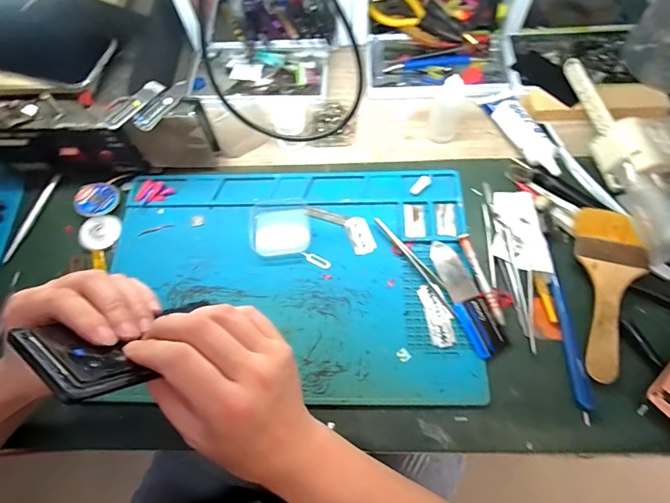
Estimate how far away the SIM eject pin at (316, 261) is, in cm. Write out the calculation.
Edge pixels: (302, 253), (330, 267)
Real size ≈ 3.3 cm
Apparent size = √((330 − 302)² + (267 − 253)²) = 31 px
Focal length ≈ 390 px
Distance from the camera = focal length × real size / apparent size = 390 × 3.3 / 31 = 41.5 cm
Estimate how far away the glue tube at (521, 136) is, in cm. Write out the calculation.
Edge pixels: (494, 102), (559, 176)
Real size ≈ 11.3 cm
Apparent size = √((559 − 494)² + (176 − 102)²) = 98 px
Distance from the camera = focal length × real size / apparent size = 390 × 11.3 / 98 = 45.0 cm
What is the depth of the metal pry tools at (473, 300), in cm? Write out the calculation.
Edge pixels: (432, 242), (496, 354)
Real size ≈ 12.6 cm
Apparent size = √((496 − 432)² + (354 − 242)²) = 129 px
Distance from the camera = focal length × real size / apparent size = 390 × 12.6 / 129 = 38.1 cm
